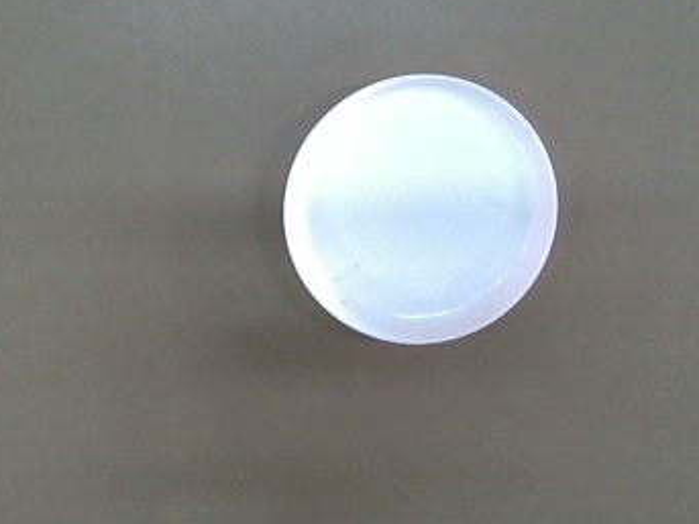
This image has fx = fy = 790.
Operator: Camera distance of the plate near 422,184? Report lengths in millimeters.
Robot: 540
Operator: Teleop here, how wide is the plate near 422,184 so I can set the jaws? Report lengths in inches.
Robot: 7.3
